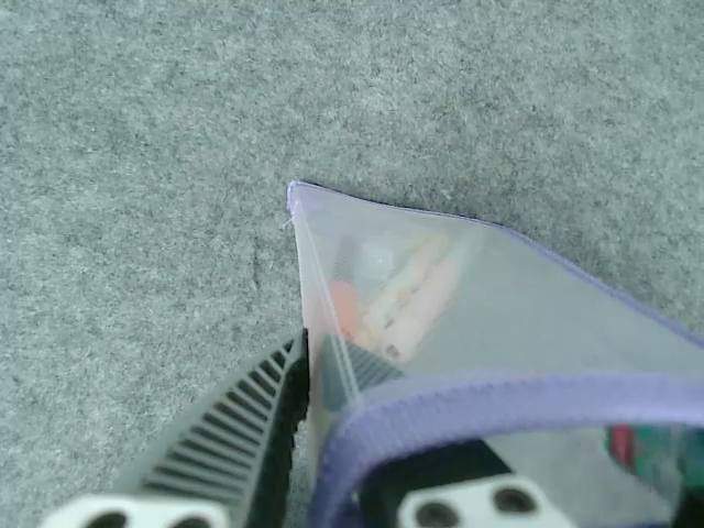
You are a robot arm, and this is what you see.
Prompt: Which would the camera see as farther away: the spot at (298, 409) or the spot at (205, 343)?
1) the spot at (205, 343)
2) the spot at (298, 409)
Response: 1

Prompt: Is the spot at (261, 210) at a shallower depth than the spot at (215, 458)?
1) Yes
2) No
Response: 2

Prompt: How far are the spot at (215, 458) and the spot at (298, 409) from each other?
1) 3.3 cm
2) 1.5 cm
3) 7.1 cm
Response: 1

